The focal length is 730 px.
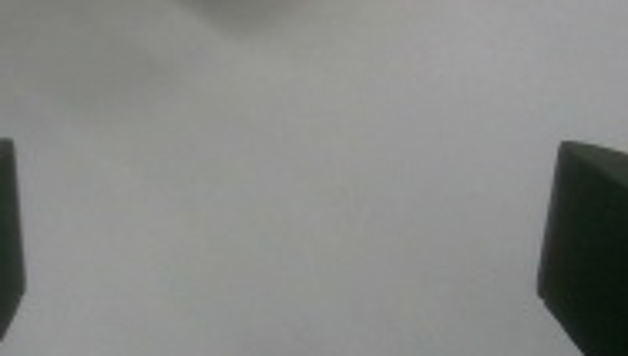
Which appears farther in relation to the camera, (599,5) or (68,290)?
(599,5)

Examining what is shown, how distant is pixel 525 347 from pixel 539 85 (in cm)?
10.9

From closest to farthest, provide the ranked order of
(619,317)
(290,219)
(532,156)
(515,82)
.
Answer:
(619,317) → (290,219) → (532,156) → (515,82)

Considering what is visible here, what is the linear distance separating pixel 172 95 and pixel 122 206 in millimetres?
55

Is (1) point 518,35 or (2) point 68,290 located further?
(1) point 518,35

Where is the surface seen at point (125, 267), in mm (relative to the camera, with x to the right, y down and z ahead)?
(-57, 27, 218)

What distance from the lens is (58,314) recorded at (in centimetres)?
20.6

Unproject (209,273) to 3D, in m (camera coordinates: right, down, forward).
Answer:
(-0.032, 0.028, 0.218)

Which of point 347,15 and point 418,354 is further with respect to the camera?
point 347,15

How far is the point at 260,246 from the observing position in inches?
8.90

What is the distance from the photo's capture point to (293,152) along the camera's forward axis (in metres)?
0.252

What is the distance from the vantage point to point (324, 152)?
253 mm

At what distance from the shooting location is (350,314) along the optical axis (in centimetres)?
21.2

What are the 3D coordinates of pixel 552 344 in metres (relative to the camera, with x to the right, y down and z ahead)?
(0.063, 0.044, 0.209)

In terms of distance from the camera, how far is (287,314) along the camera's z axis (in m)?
0.211

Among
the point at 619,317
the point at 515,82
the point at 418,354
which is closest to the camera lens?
the point at 619,317

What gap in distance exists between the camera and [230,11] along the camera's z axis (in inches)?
12.00

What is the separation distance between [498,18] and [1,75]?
20.2 centimetres

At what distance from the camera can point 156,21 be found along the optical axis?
0.299 meters

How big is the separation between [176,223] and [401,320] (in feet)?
0.245

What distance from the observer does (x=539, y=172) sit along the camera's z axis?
0.822 feet

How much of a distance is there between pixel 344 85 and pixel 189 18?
2.99 inches

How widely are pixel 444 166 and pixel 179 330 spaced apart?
0.342 feet
